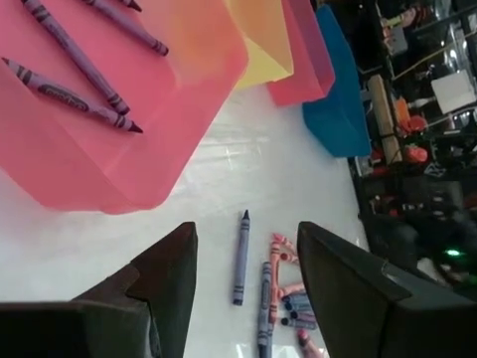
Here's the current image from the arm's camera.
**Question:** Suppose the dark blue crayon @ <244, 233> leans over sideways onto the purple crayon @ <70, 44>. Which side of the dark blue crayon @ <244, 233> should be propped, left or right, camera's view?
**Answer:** left

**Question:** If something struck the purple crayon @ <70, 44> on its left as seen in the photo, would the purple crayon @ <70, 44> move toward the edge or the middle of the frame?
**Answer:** the middle

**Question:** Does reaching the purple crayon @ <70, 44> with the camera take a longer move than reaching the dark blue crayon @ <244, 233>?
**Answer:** no

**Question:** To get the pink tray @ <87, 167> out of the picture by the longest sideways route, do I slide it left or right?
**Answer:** right

